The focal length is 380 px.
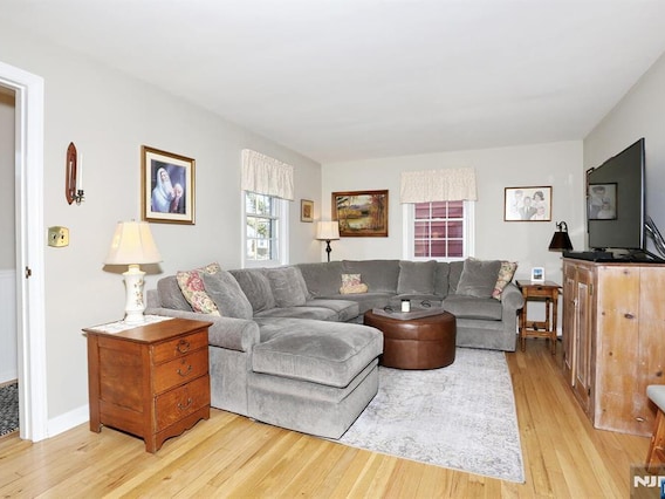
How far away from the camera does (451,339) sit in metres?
3.67

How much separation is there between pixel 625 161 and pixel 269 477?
2.98 meters

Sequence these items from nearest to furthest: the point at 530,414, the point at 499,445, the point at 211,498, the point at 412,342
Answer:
1. the point at 211,498
2. the point at 499,445
3. the point at 530,414
4. the point at 412,342

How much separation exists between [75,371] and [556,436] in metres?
3.12

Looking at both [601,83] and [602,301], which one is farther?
[601,83]

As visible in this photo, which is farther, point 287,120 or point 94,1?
point 287,120

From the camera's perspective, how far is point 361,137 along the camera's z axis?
465 centimetres

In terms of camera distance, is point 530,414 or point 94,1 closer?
point 94,1

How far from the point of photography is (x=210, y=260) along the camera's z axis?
377 centimetres

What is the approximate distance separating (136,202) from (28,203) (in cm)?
76

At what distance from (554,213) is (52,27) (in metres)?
5.35

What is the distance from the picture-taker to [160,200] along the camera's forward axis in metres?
3.20

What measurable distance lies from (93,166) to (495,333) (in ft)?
13.3

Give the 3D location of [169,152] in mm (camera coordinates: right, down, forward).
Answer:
(-1399, -827, 3265)

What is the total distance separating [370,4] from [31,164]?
2184 mm

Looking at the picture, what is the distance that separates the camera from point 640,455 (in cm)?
212

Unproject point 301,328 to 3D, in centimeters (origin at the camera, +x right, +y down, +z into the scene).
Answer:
(-23, 58, 279)

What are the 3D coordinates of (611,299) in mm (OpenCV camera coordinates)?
(1723, 307, 2370)

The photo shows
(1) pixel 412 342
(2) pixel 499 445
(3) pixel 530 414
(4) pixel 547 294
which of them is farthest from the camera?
(4) pixel 547 294

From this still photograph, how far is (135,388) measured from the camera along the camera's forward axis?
222 cm

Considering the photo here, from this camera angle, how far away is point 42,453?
2183mm

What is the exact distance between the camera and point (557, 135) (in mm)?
4587

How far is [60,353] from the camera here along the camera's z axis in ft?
8.05
